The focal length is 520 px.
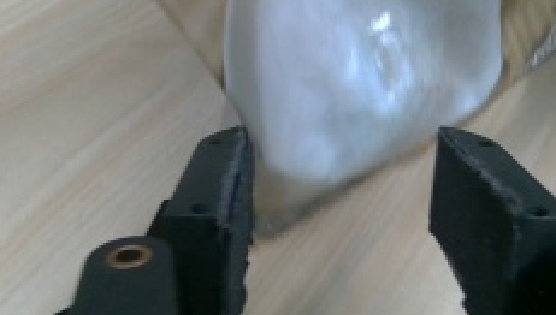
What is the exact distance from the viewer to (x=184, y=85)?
190 mm

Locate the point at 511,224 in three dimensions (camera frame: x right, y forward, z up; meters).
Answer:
(0.033, 0.072, -0.009)

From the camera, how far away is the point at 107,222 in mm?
158

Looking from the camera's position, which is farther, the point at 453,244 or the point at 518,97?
the point at 518,97

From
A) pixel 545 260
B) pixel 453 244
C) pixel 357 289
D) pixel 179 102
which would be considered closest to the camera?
pixel 545 260

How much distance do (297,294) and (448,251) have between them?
0.211 feet

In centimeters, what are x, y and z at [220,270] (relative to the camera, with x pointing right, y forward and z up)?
(-0.8, 7.3, -1.6)

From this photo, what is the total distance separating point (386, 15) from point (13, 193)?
12.0 cm

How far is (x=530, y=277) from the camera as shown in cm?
7.3

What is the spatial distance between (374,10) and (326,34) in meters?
0.01

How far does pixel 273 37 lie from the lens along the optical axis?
11.9 centimetres

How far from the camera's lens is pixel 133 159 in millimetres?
171

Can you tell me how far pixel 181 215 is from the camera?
73mm

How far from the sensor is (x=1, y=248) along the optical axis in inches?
5.91

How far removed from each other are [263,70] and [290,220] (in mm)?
58

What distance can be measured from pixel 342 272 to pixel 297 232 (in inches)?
0.73

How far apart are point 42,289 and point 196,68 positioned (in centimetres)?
9.2

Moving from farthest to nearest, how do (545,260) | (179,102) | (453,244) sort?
1. (179,102)
2. (453,244)
3. (545,260)

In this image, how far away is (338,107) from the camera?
123 mm

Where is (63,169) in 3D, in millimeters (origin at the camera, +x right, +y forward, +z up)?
(-67, 166, -4)

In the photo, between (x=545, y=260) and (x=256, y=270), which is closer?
(x=545, y=260)

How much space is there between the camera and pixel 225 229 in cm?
7.3

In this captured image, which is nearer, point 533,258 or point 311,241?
point 533,258
